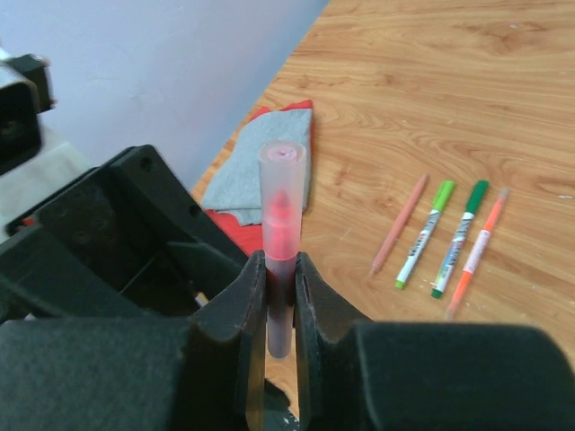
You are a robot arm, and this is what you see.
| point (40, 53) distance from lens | 0.549 m |
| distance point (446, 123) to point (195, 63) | 0.496 m |
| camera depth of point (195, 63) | 0.699 m |
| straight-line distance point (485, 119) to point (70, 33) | 0.638 m |
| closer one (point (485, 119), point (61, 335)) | point (61, 335) |
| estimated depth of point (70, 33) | 0.563 m |
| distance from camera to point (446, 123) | 0.458 m |
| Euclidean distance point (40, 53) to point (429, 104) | 0.603 m |
